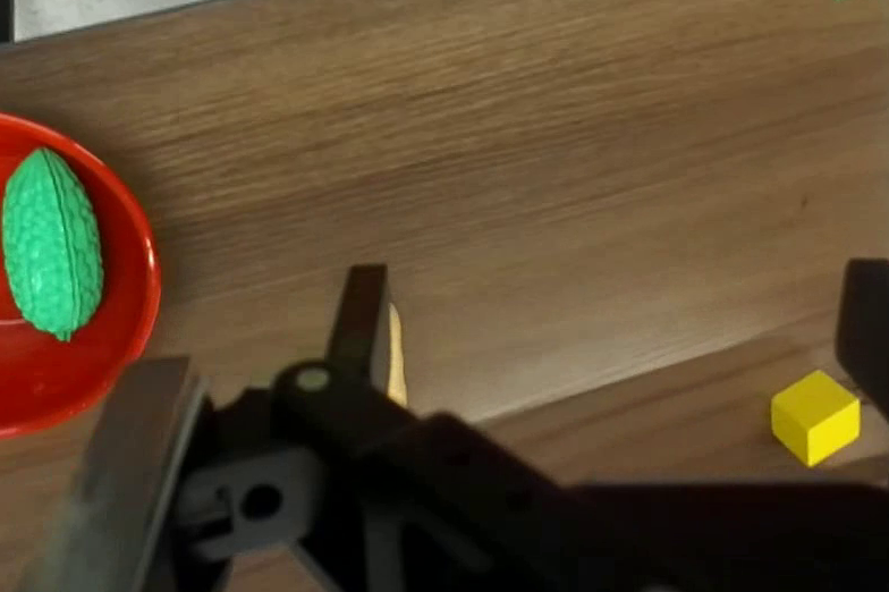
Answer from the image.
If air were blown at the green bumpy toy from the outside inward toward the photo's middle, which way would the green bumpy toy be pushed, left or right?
right
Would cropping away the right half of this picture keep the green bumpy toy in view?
yes
